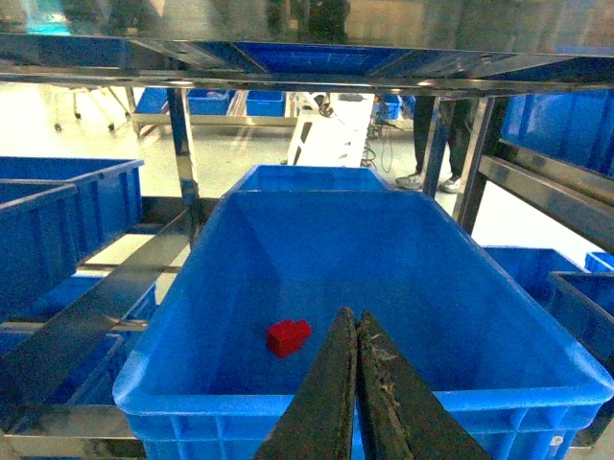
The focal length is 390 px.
Euclidean the red block near 287,337–point 152,439 = 27.1 cm.
the red block near 287,337 vs point 476,414 depth delta = 25.5 cm.
d(point 317,429, point 265,379) = 43.5 cm.
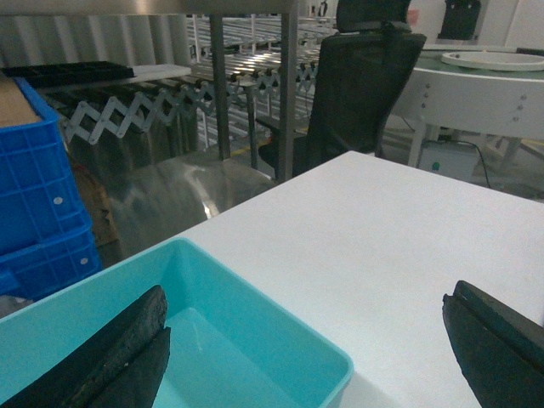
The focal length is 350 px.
Euclidean point 331,271–the blue box near 280,324 = 22.5 cm.
d(point 526,372, point 490,304) = 2.1 cm.
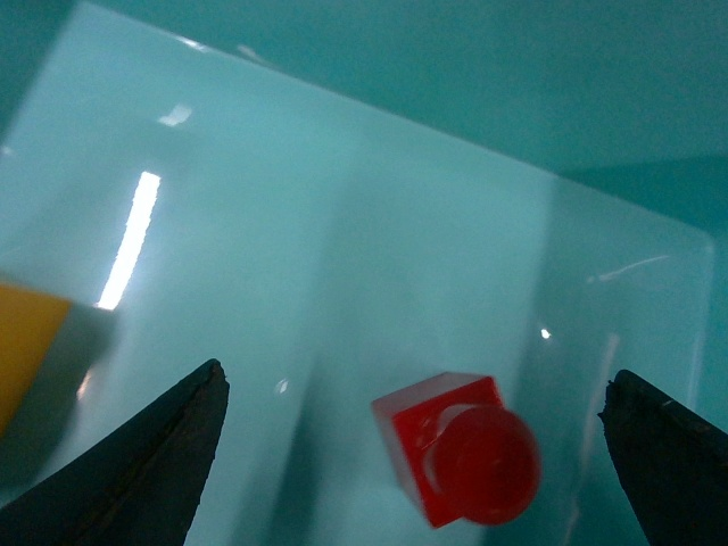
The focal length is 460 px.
Euclidean the red block near 462,449–point 697,218 = 14.6 cm.
d(point 82,197, point 538,193) = 16.0 cm.
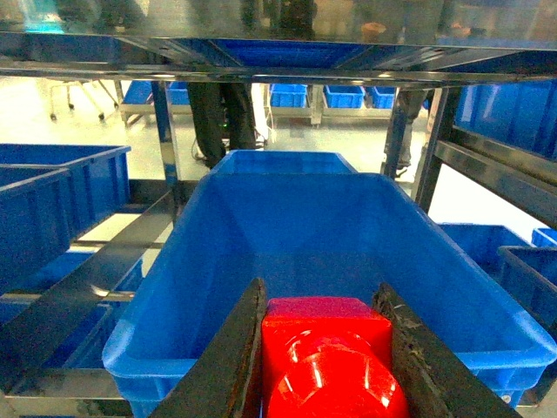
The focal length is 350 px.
Euclidean point 361,202–the red block near 325,357 = 59.0 cm.
d(point 310,256, point 85,219) = 53.5 cm.
